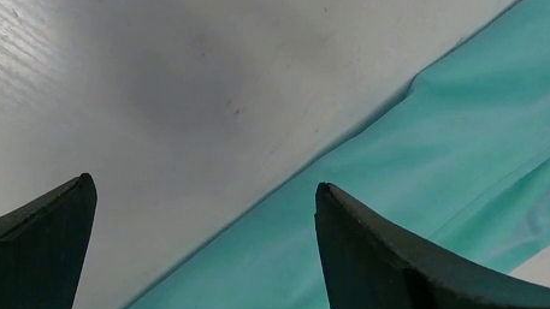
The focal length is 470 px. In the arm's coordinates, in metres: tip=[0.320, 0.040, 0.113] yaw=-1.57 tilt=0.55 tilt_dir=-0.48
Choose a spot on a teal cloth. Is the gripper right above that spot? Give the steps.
Teal cloth: pixel (479, 162)
Going straight down, the gripper lands at: (157, 94)
Offset right in the image ≈ 0.209 m
Offset up in the image ≈ -0.061 m
Image right, in the arm's axes = (cos(yaw), sin(yaw)) = (cos(-1.57), sin(-1.57)) = (0.001, -1.000)
Image up, in the arm's axes = (-sin(yaw), cos(yaw)) = (1.000, 0.001)
Move = offset right * image right + offset up * image up = 0.209 * (0.001, -1.000) + (-0.061) * (1.000, 0.001) = (-0.061, -0.209) m
Goal = tip + move = (0.320, 0.040) + (-0.061, -0.209) = (0.259, -0.169) m
Distance to move = sqrt((-0.061)^2 + (-0.209)^2) = 0.218 m
Lined up (within 0.02 m)? 0.218 >= 0.02, so no
